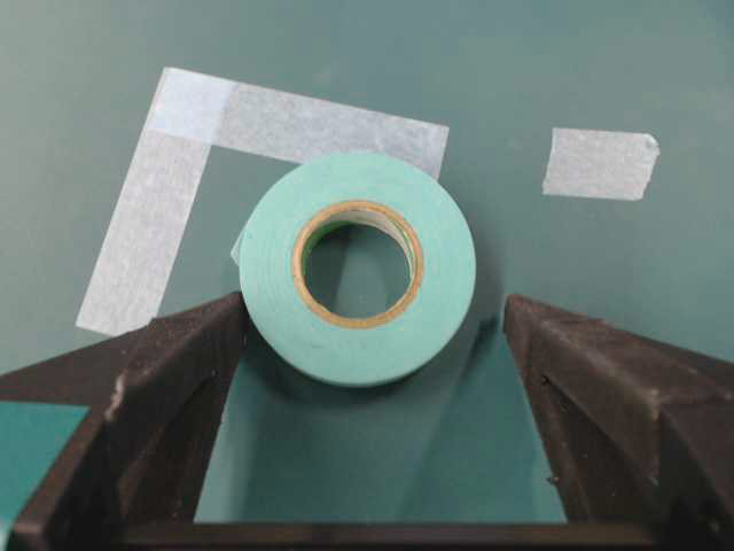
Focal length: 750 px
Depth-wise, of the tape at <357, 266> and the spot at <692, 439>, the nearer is the spot at <692, 439>.
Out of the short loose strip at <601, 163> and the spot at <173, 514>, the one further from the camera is the short loose strip at <601, 163>.
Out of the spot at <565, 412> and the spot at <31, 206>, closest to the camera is the spot at <565, 412>.
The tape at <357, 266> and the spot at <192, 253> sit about 40 mm from each other.
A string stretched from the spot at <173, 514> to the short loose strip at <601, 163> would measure 131 mm.
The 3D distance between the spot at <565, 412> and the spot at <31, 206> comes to 134 mm.
